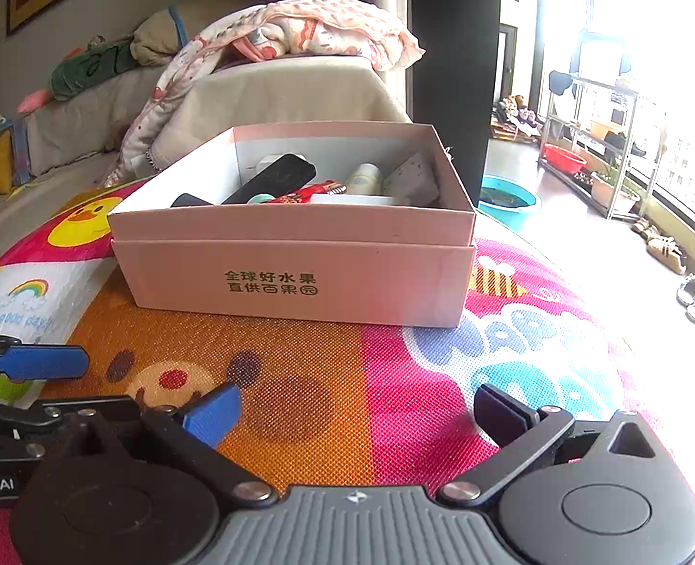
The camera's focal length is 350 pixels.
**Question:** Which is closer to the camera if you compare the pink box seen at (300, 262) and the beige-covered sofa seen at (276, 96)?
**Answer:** the pink box

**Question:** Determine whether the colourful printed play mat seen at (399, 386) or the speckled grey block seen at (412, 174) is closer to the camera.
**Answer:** the colourful printed play mat

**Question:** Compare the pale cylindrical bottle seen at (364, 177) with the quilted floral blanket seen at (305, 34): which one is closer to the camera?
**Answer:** the pale cylindrical bottle

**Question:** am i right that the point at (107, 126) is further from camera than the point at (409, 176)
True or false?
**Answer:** true

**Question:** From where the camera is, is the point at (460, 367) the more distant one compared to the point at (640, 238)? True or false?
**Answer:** false

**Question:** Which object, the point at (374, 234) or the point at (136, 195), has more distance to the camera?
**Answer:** the point at (136, 195)

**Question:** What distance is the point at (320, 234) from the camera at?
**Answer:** 16.1 centimeters

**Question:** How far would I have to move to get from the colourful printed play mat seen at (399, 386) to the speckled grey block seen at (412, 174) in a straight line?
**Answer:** 17.5 centimeters

